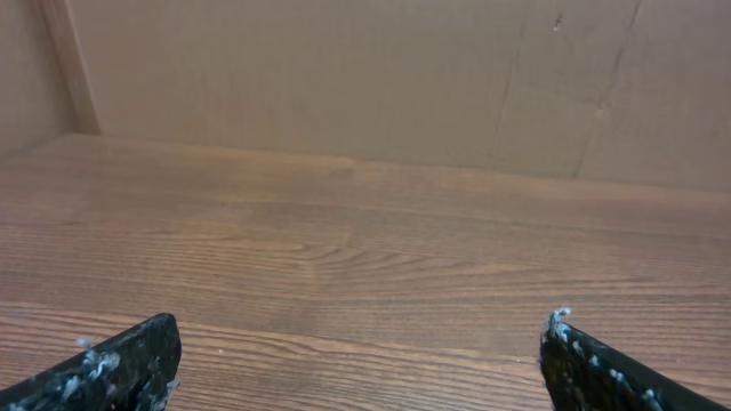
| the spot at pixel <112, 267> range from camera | 35 centimetres |
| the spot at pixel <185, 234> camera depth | 40 centimetres |
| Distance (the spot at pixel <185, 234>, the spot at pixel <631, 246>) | 51 centimetres |
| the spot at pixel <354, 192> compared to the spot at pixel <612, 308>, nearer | the spot at pixel <612, 308> |
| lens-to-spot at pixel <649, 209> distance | 52 centimetres |
